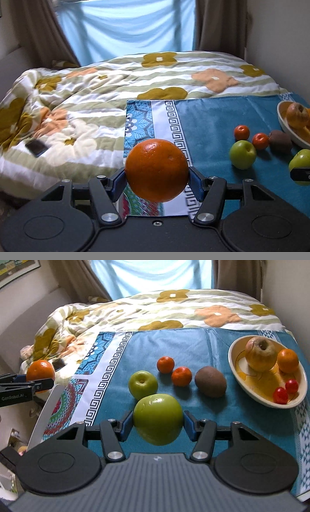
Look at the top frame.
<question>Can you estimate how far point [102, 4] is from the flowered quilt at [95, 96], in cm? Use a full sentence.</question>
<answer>The Euclidean distance from the flowered quilt at [95, 96] to point [102, 4] measures 101.2cm.</answer>
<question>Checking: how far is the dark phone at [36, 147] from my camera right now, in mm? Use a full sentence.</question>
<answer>The estimated depth of the dark phone at [36, 147] from the camera is 607mm.</answer>
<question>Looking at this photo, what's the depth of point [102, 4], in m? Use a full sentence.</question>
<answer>In this image, the depth of point [102, 4] is roughly 1.146m.</answer>
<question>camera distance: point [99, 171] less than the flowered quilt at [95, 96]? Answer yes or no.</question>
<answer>Yes</answer>
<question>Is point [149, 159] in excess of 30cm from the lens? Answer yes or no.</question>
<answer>No</answer>
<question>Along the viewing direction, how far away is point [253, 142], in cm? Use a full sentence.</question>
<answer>Looking through the camera, point [253, 142] is about 30.1cm away.</answer>
